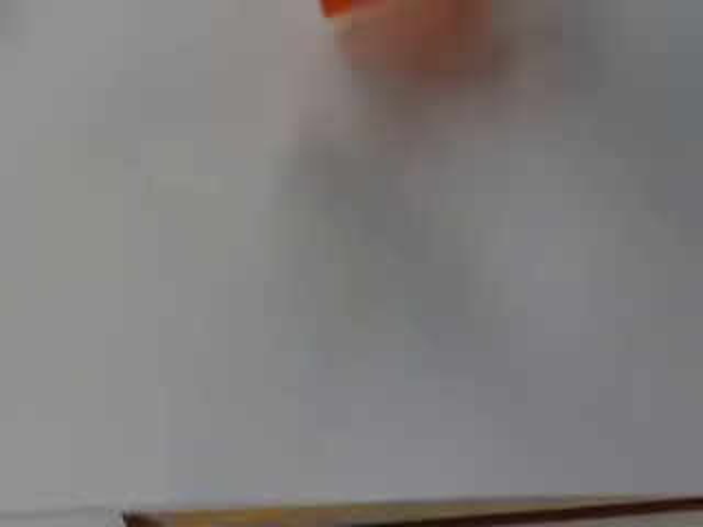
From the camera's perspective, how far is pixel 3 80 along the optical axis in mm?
326

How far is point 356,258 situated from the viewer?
0.845 ft

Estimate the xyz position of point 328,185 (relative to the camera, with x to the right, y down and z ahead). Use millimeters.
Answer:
(-11, -32, 275)

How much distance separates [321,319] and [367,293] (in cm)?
2.0

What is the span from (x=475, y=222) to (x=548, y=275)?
35 millimetres

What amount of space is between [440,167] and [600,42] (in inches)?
3.51

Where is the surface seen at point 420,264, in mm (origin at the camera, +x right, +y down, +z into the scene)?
(25, 0, 251)

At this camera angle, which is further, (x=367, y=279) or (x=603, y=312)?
(x=367, y=279)

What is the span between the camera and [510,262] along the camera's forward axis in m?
0.243

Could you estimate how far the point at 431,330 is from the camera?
0.237 meters

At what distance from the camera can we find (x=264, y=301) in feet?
0.843

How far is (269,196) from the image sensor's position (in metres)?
0.278

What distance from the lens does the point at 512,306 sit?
0.234 m

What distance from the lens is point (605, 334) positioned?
0.728 feet

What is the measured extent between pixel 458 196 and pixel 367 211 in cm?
3.6

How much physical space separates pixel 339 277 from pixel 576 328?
0.087 metres

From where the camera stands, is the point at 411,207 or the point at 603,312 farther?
the point at 411,207

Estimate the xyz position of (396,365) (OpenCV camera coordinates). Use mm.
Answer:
(15, 36, 233)

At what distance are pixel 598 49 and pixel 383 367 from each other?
0.164 metres

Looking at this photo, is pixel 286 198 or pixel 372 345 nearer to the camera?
pixel 372 345

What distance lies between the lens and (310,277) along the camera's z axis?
258 mm
